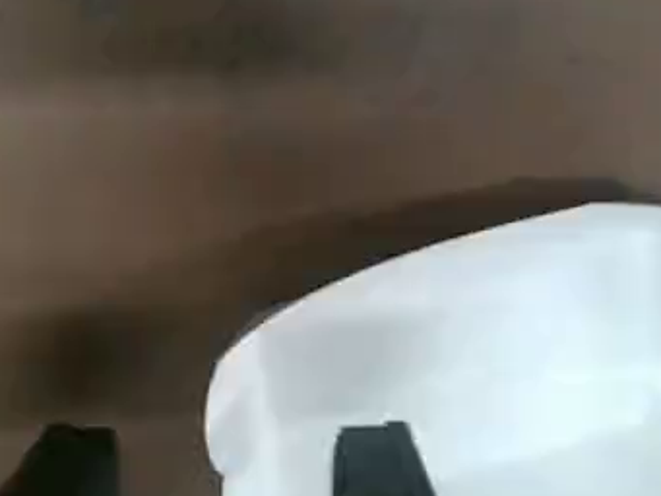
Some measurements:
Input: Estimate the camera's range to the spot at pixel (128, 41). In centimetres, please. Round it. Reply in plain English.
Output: The range from the camera to the spot at pixel (128, 41) is 17 centimeters.
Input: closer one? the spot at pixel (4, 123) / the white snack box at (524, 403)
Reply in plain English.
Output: The nearer to the camera, of the spot at pixel (4, 123) and the white snack box at (524, 403), is the spot at pixel (4, 123).
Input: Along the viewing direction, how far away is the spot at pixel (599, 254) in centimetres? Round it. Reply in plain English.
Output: From the look of it, the spot at pixel (599, 254) is 21 centimeters from the camera.
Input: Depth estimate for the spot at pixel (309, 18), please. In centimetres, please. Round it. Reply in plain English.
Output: The z-distance from the camera to the spot at pixel (309, 18) is 18 centimeters.
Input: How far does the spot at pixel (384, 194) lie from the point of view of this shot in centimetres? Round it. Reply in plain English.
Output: The distance between the camera and the spot at pixel (384, 194) comes out to 20 centimeters.
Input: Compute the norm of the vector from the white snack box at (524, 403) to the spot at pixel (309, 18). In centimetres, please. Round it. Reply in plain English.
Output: The distance of the white snack box at (524, 403) from the spot at pixel (309, 18) is about 13 centimeters.
